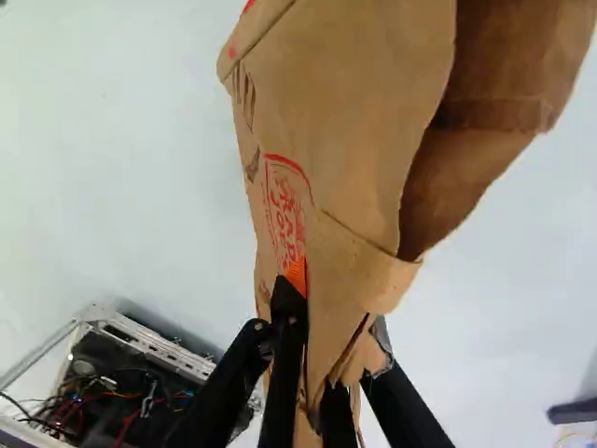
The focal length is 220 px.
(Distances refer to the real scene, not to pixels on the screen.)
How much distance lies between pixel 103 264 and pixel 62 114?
33.9 centimetres

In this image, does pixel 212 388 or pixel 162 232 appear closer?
pixel 212 388

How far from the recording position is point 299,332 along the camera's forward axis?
12.2 centimetres

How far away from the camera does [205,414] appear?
83 mm

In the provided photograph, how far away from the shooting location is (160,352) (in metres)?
0.558

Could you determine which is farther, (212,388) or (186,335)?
(186,335)

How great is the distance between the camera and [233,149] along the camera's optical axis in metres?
0.452

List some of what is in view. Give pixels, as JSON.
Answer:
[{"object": "bag", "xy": [354, 140]}]

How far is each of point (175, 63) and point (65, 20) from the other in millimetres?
215

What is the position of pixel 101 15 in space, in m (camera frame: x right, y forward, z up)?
(-0.364, 0.369, 0.385)

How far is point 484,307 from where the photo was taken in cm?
59.3

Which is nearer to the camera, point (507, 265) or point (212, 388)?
point (212, 388)

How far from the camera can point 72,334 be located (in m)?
0.484

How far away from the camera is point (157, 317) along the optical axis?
611 mm

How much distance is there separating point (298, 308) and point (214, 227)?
436 millimetres

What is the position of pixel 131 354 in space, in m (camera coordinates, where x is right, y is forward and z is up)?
(-0.426, 0.531, -0.295)

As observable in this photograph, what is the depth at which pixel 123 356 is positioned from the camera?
1.720ft

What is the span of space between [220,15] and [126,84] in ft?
0.711
